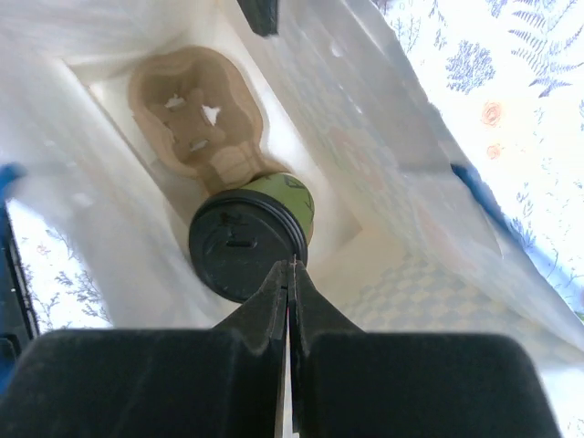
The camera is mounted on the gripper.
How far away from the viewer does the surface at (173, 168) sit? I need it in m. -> The camera is 0.324m from the surface at (173, 168).
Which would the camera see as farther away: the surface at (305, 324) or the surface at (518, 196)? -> The surface at (518, 196) is further.
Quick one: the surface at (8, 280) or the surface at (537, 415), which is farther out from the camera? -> It's the surface at (8, 280).
